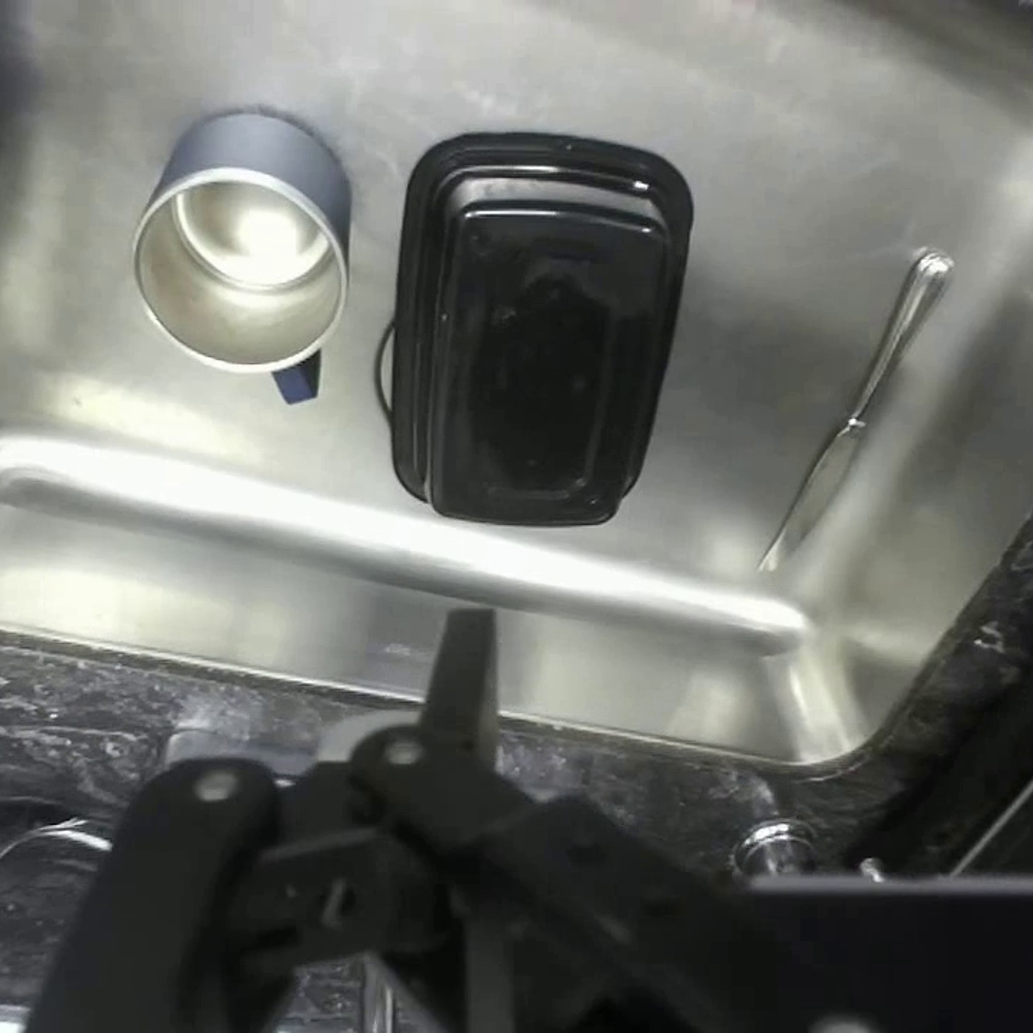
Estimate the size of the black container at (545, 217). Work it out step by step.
True size: about 21.0 cm
Opposite edges: (515, 523), (556, 136)
Size in pixels = sqrt((556 - 515)^2 + (523 - 136)^2) = 389 px
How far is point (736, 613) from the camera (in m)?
0.724
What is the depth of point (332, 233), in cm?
44.4
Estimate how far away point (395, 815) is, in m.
0.106
